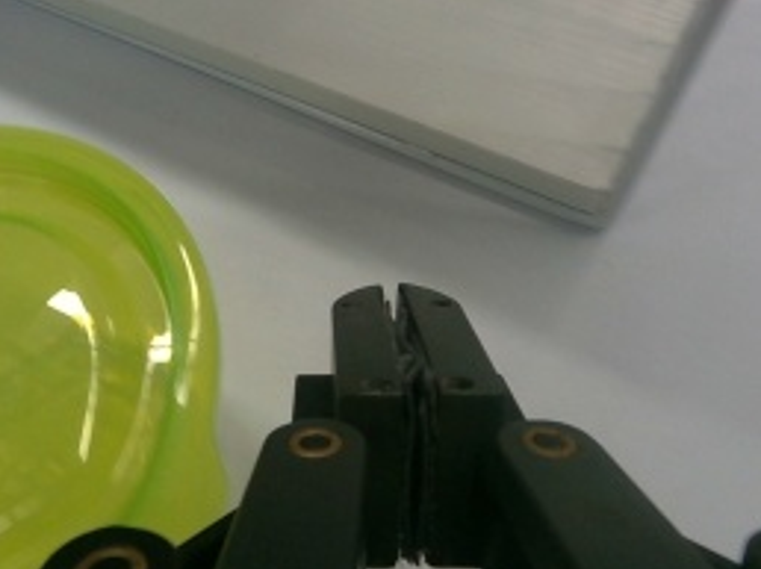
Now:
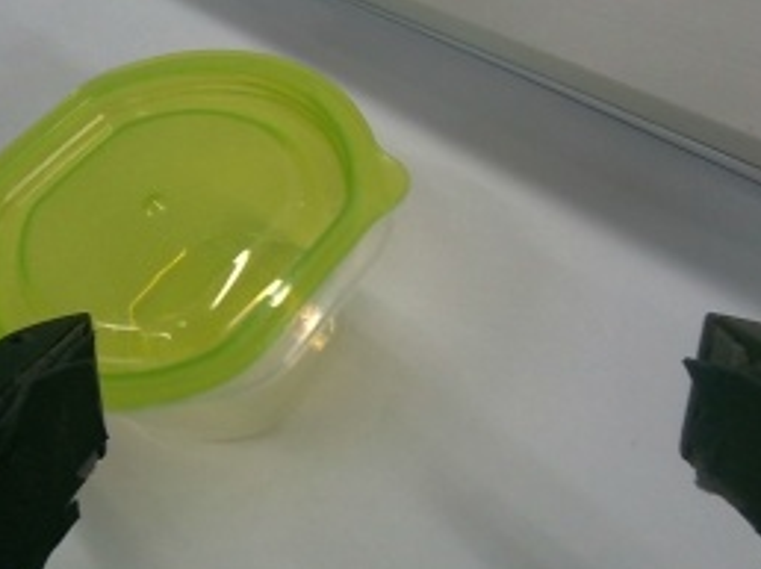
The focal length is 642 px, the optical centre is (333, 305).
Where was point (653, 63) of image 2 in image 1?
[189, 6]
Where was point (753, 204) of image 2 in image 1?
[278, 126]
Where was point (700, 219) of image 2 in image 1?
[233, 144]
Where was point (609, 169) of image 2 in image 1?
[160, 109]
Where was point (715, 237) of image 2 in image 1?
[243, 158]
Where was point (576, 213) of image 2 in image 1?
[127, 153]
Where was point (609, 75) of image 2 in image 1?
[148, 20]
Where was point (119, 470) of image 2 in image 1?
out of view
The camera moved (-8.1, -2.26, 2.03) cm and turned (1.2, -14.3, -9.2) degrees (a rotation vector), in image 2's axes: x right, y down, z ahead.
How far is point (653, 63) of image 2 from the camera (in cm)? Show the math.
Same point in image 1: (189, 6)
Lens distortion: small
Corrected for the turn = (189, 6) rotated by (-1.2, 14.3, 9.2) degrees = (399, 21)
Disparity in x = 399 − 653 = -254 px
Pixels from centre = 399 − 333 = 66 px
Depth = (focal length × move right − pixels from centre × move ahead) ÷ disparity = (642 × (-8.1) − 66 × 2.03) ÷ (-254) = (-5200.2 − 133.98) ÷ (-254) = -5334.18 ÷ (-254) = 21.0 cm
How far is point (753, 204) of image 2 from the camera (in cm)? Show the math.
Same point in image 1: (278, 126)
Lens distortion: small
Corrected for the turn = (278, 126) rotated by (-1.2, 14.3, 9.2) degrees = (467, 144)
Disparity in x = 467 − 753 = -286 px
Pixels from centre = 467 − 333 = 134 px
Depth = (focal length × move right − pixels from centre × move ahead) ÷ disparity = (642 × (-8.1) − 134 × 2.03) ÷ (-286) = (-5200.2 − 272.02) ÷ (-286) = -5472.22 ÷ (-286) = 19.1 cm
